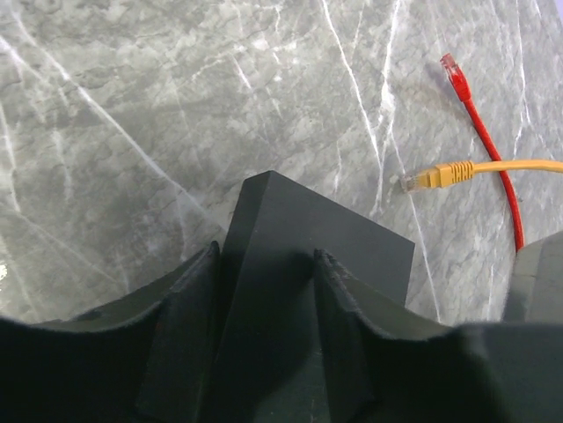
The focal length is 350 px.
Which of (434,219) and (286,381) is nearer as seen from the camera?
(286,381)

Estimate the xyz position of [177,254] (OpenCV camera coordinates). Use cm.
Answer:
(-4.3, 1.7, 14.5)

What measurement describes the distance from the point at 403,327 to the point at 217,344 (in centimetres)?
7.9

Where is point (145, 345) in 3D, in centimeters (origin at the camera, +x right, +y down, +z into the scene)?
(-2.7, 2.6, 6.8)

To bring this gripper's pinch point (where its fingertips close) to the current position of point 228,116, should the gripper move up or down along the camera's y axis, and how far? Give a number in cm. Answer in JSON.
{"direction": "up", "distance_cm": 6.4}

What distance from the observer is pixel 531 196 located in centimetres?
33.4

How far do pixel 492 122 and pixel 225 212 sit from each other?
0.270 m

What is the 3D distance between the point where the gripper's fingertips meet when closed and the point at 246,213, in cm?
2.0

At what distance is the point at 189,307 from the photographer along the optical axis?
10.0 cm

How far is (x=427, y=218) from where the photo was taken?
24.0 cm

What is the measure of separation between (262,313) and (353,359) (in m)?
0.066

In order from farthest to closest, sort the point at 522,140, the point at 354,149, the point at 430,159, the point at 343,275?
1. the point at 522,140
2. the point at 430,159
3. the point at 354,149
4. the point at 343,275

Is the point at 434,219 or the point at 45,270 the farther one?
the point at 434,219

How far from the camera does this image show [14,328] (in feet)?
0.128

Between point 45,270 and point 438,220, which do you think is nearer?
point 45,270

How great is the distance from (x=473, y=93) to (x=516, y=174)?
9.2 cm

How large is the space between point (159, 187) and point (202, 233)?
27 millimetres

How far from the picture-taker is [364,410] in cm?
7.0

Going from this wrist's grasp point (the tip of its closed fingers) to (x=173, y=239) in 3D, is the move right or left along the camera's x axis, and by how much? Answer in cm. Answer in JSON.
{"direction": "left", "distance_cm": 3.9}

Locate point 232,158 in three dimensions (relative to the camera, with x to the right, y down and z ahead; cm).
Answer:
(-2.2, -2.6, 16.3)

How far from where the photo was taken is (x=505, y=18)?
337 mm

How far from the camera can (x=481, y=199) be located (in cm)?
28.2

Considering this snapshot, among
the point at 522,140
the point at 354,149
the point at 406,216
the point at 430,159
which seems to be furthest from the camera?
the point at 522,140

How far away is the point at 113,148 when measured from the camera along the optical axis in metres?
0.135

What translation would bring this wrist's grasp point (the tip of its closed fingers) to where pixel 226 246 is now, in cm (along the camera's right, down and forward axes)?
(-1.8, -0.3, 0.3)

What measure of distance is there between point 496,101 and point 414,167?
147 mm

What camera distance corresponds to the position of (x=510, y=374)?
0.100ft
